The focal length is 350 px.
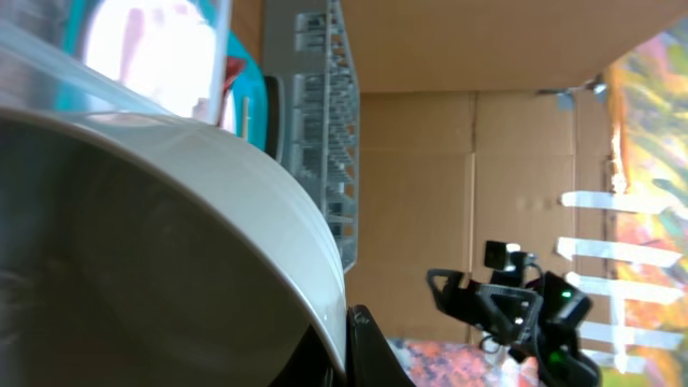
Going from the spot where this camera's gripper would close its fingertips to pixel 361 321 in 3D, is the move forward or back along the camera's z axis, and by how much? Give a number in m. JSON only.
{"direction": "back", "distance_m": 0.017}

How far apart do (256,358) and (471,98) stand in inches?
45.31

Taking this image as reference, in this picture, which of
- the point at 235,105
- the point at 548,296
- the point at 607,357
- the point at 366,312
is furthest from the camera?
the point at 607,357

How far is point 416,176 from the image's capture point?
112.4 centimetres

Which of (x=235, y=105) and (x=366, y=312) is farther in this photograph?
(x=235, y=105)

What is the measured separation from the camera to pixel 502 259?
1.631ft

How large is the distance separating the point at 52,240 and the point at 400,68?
3.080ft

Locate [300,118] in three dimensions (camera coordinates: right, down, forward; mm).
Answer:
(-66, -112, 514)

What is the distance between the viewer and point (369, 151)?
1151mm

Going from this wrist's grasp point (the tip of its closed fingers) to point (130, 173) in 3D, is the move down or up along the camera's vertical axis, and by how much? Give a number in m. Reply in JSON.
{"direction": "up", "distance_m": 0.040}

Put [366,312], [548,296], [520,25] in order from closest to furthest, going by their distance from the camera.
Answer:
[366,312], [548,296], [520,25]

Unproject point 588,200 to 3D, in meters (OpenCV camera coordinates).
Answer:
(0.738, 0.017, 1.050)

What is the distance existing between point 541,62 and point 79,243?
1.039 m

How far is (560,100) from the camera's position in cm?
108.8

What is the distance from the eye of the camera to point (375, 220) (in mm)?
1127

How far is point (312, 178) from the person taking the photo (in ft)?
1.640

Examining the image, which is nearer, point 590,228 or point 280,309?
point 280,309

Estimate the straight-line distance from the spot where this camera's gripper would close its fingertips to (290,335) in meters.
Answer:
0.038

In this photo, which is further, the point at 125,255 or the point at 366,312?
the point at 125,255

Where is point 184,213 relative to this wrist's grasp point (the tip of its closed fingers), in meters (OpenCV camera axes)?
(-0.054, -0.027, 0.023)

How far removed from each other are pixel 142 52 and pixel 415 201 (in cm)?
95.0

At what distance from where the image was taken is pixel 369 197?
1.138 m

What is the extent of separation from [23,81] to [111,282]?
128 mm

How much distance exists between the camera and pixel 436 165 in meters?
1.120

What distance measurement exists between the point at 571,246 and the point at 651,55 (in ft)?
2.110

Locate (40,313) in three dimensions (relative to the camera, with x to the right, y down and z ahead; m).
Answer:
(-0.096, 0.037, 0.109)

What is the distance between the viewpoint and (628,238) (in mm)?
1026
